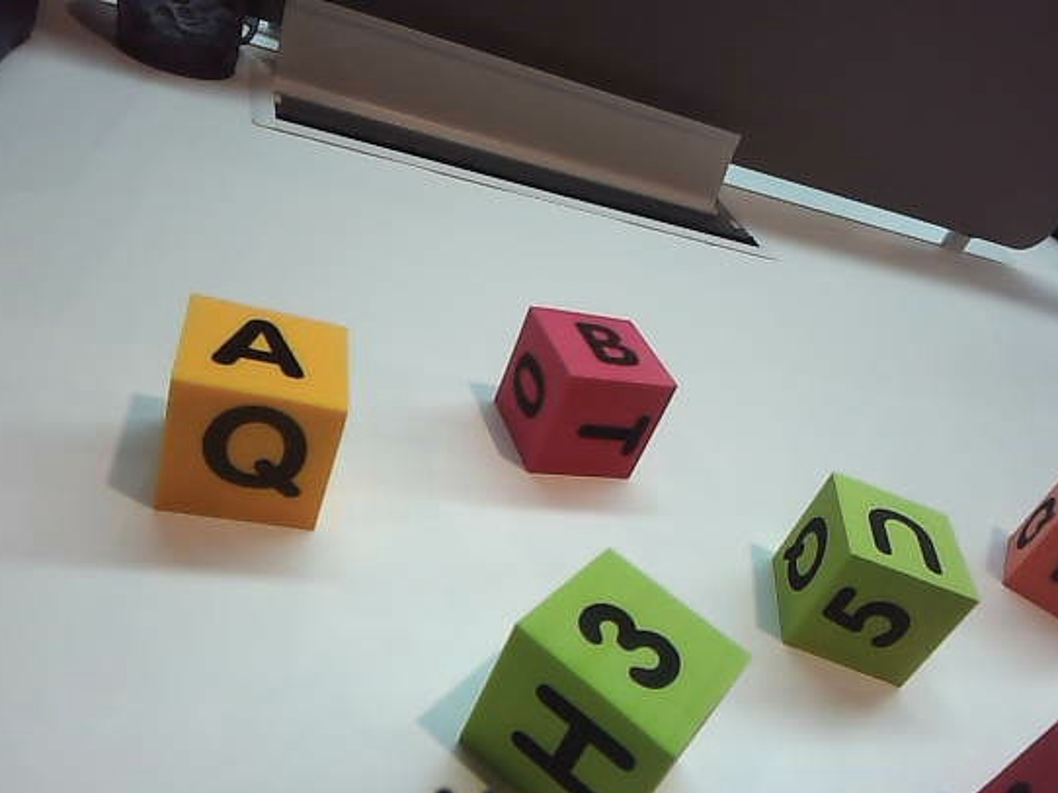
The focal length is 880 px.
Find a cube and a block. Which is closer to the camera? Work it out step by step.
Cube: pixel (873, 577), depth ≈ 31.5 cm
Block: pixel (256, 391), depth ≈ 26.2 cm
Depths: 26.2 < 31.5
Answer: block
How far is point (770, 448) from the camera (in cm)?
45.9
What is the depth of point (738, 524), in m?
0.393
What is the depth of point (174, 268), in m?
0.391
